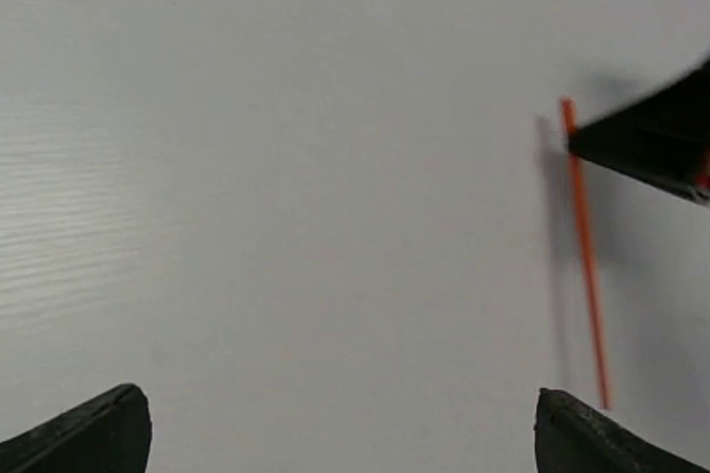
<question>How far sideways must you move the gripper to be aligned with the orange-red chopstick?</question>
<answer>130 mm to the right.</answer>
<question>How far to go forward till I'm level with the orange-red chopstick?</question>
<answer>Around 298 mm.</answer>
